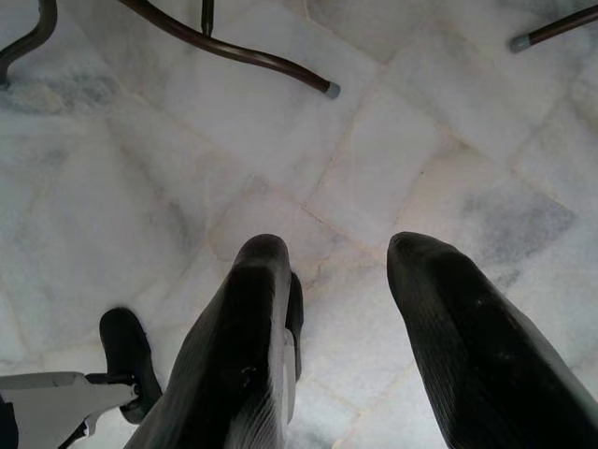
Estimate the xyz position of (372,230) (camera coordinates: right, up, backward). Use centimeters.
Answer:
(12.3, -1.3, -64.3)

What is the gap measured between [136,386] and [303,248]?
1.145ft

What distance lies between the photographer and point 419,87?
65.5cm

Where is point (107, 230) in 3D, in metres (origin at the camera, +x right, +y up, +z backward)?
(-0.342, -0.013, -0.666)

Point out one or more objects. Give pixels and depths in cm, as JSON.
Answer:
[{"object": "floor", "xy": [140, 178], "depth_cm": 67.0}]

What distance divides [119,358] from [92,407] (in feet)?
0.525

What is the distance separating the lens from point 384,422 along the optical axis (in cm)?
62.0

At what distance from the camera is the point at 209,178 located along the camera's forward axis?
66.4 centimetres

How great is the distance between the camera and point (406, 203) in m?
0.643

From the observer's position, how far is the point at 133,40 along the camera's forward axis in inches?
26.99

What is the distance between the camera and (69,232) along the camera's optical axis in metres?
0.669

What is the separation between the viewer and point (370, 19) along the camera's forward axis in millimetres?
669

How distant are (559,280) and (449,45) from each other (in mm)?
441

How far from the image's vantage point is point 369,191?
647mm

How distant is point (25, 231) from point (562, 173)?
94.4cm
